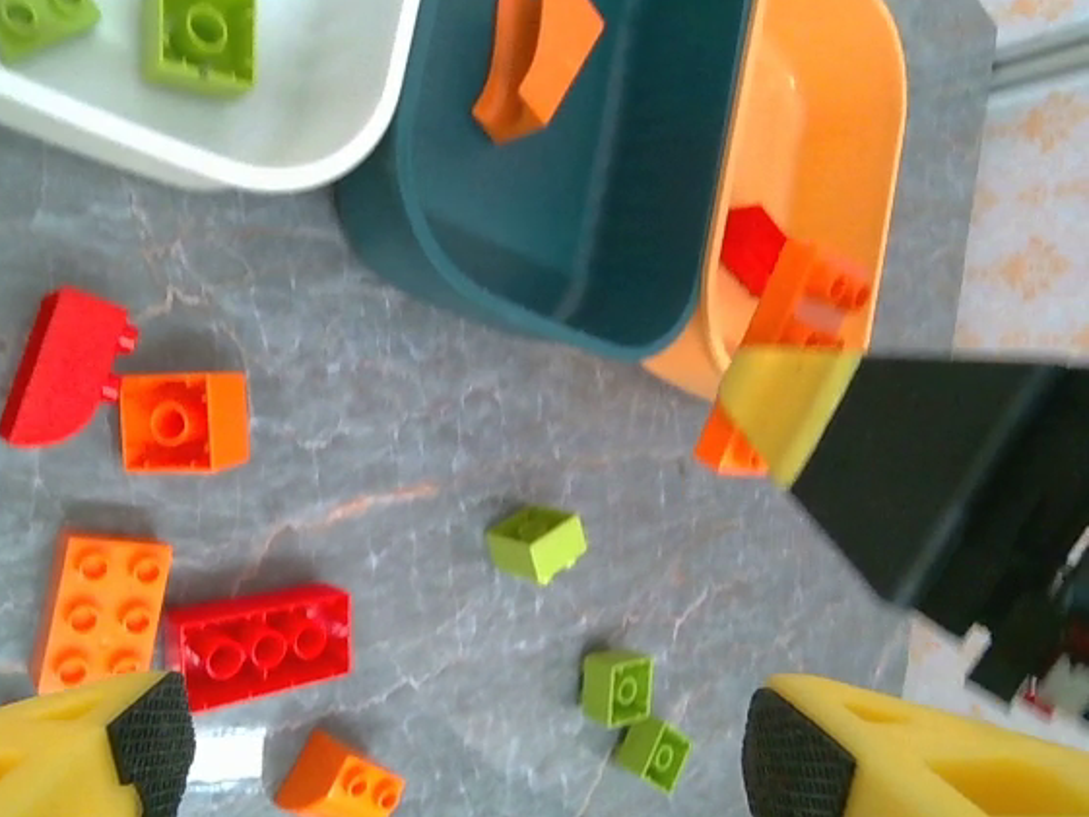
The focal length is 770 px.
Input: A graduated filter darkens the photo progressively toward its bottom edge. Which of the red lego near (x=76, y=336) or the large orange lego near (x=107, y=590) gets darkened more?
Output: the large orange lego
Input: In pixel coordinates with the origin at the top-left and y increasing downward, which has the larger y value: the large orange lego near (x=107, y=590) or the orange brick near (x=181, y=420)?
Output: the large orange lego
Input: If the image were flipped top to bottom before planning, on which side, right or left, would the white tub near (x=336, y=16) appear?
Output: left
